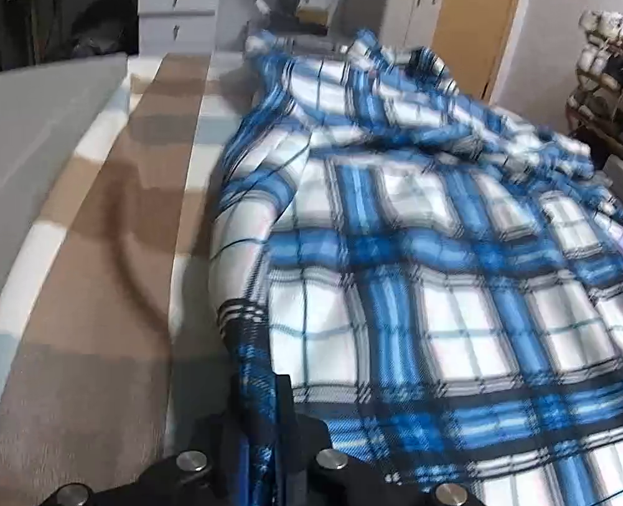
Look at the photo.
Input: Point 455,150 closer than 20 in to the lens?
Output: yep
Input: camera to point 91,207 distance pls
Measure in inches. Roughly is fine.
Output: approx. 6 in
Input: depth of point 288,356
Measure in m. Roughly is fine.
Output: approx. 0.13 m
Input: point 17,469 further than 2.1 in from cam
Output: yep
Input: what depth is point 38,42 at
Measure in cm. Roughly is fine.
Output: approx. 122 cm
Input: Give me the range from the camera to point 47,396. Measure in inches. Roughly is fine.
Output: approx. 4 in
